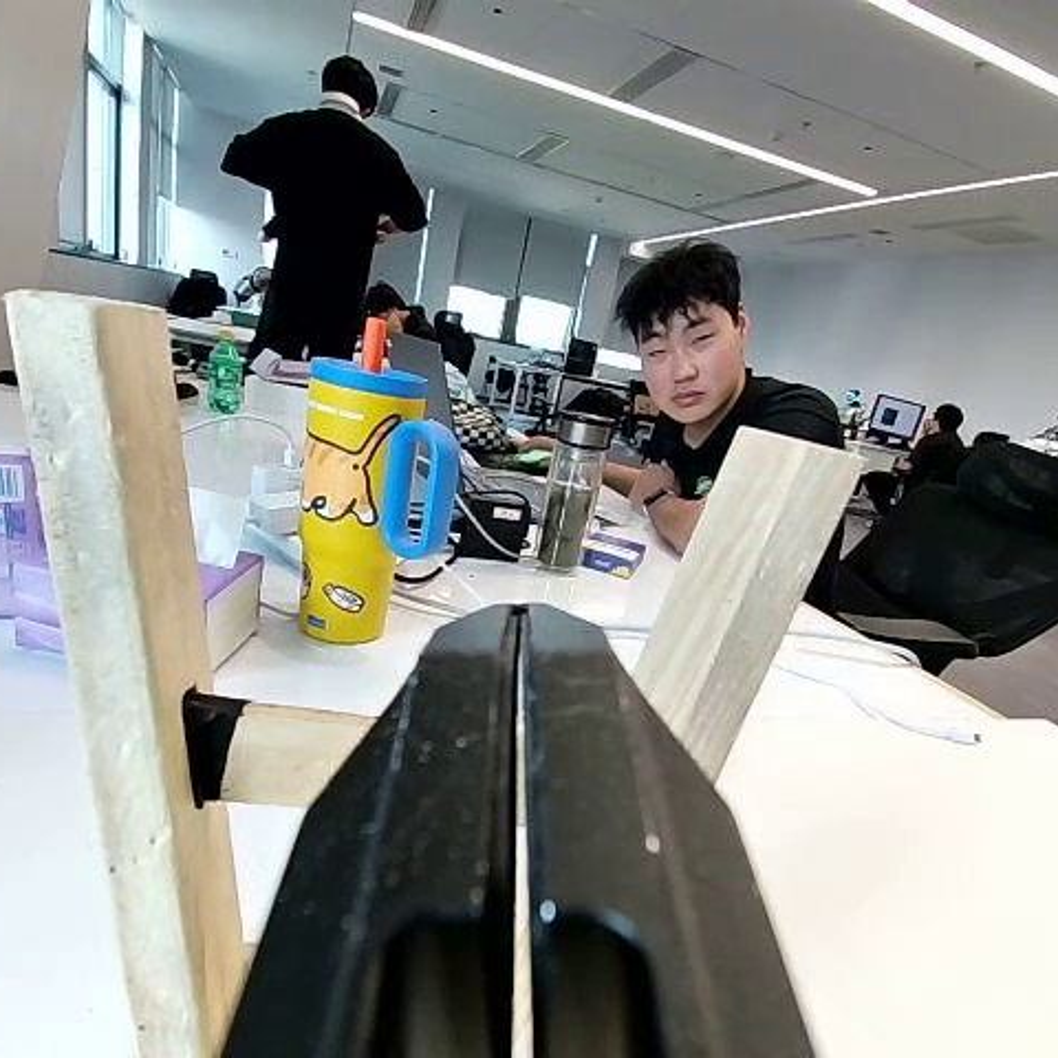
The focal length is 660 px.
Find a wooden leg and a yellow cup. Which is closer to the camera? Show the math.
Wooden leg: at (93, 358), depth ≈ 10.1 cm
Yellow cup: at (369, 430), depth ≈ 45.4 cm
Comparison: 10.1 < 45.4
Answer: wooden leg
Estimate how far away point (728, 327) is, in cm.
101.9
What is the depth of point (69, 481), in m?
0.104
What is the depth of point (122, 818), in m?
0.116
